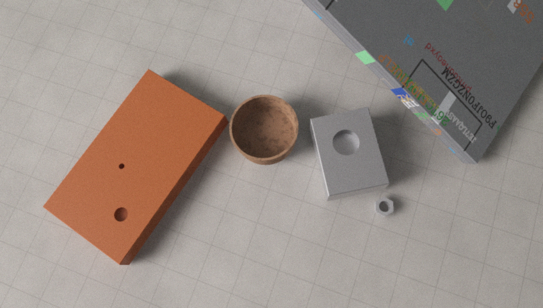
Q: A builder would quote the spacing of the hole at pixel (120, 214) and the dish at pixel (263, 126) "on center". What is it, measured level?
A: About 0.127 meters.
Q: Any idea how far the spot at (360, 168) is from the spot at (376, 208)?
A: About 0.034 meters.
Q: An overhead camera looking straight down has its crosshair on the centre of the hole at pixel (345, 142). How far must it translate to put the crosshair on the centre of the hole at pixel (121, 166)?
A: About 0.174 meters.
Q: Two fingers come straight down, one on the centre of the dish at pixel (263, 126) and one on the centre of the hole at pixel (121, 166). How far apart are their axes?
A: About 0.115 meters.
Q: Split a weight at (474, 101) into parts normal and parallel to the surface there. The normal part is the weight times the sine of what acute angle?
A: About 61°.
